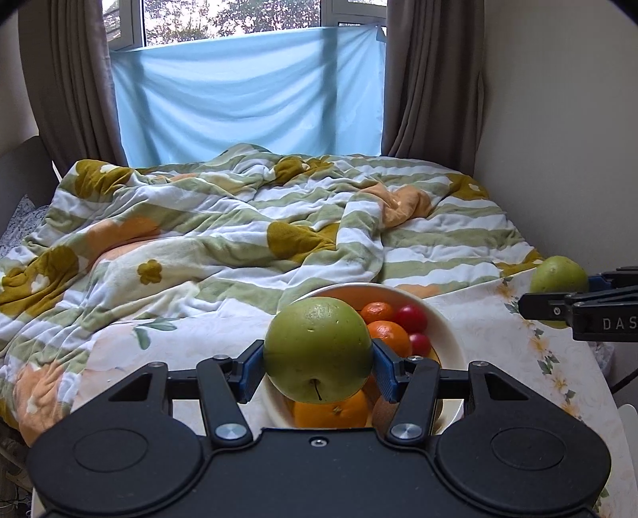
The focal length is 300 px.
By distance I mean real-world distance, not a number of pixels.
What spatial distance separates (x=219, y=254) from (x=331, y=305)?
59.6 cm

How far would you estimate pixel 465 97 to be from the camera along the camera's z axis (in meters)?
1.02

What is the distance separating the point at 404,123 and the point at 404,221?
643mm

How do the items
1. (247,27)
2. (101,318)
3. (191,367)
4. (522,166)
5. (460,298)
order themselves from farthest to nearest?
1. (247,27)
2. (522,166)
3. (101,318)
4. (460,298)
5. (191,367)

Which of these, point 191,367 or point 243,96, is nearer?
point 191,367

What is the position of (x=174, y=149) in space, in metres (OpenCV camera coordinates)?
(-0.720, -0.647, 1.263)

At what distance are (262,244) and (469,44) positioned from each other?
4.005ft

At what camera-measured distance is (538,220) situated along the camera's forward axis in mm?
830

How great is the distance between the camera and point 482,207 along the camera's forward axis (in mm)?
855

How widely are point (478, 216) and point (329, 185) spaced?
1.604 ft

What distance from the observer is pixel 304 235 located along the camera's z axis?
0.69 metres

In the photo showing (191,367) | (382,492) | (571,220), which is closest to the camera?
(382,492)

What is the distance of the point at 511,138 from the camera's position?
34.81 inches

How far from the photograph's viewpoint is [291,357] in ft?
0.39

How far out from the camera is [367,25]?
37.95 inches

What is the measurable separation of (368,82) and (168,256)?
1185mm

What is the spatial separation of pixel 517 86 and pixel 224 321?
48.16 inches

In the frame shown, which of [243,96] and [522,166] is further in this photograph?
[243,96]

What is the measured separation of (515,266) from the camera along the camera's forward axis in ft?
1.98

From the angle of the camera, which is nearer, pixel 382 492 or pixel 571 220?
pixel 382 492

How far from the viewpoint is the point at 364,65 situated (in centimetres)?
111.0

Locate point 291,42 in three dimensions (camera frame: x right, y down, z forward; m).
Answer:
(-0.120, -1.045, 1.003)

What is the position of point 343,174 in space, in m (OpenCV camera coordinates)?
(0.089, -0.372, 1.015)
